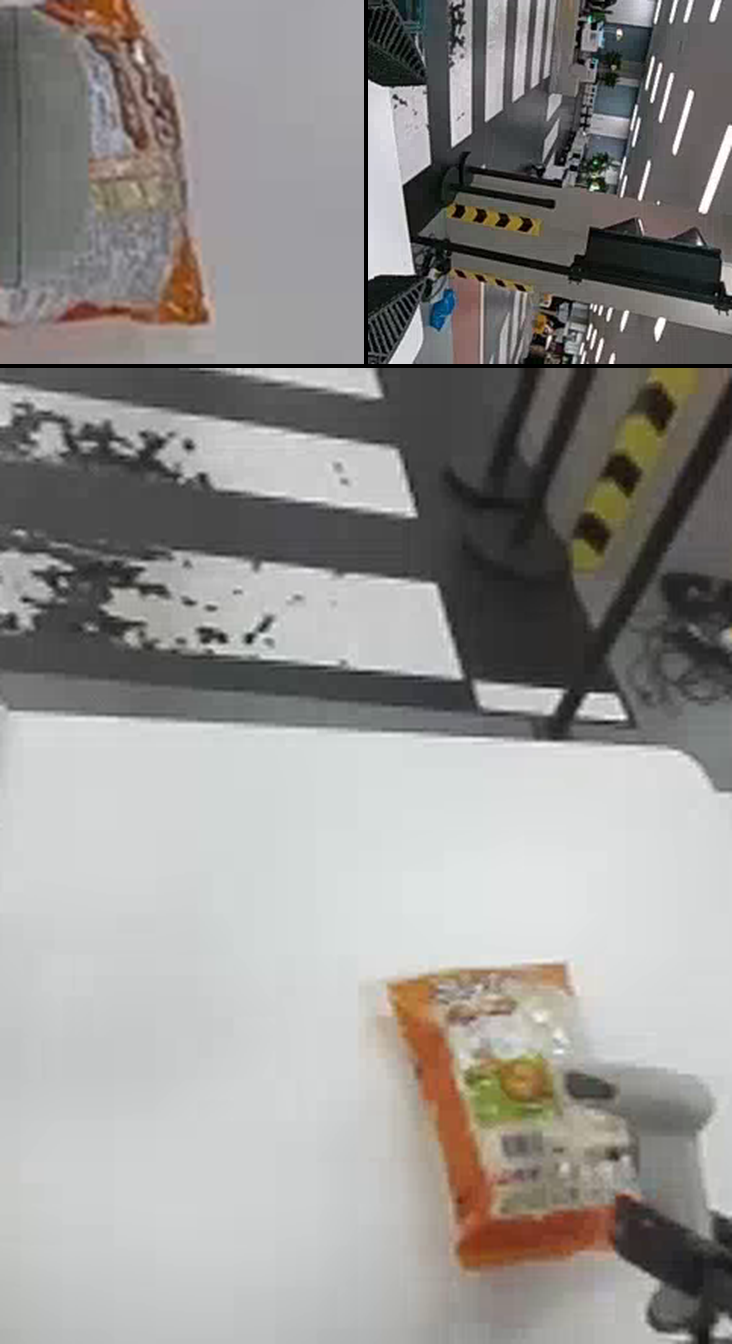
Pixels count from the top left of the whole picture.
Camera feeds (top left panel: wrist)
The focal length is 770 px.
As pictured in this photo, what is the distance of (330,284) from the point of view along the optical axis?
50.0 cm

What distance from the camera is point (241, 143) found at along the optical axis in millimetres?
472

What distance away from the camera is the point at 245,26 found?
49.7 cm

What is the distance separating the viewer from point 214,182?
17.60 inches

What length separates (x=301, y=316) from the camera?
47.7 cm

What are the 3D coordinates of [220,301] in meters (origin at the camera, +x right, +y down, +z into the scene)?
(0.018, 0.064, 0.432)

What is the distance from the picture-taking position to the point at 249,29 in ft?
1.636

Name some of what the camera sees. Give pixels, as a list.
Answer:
- scanner (19, 153)

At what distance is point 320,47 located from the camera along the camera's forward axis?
0.547 metres

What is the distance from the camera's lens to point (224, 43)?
1.573 feet
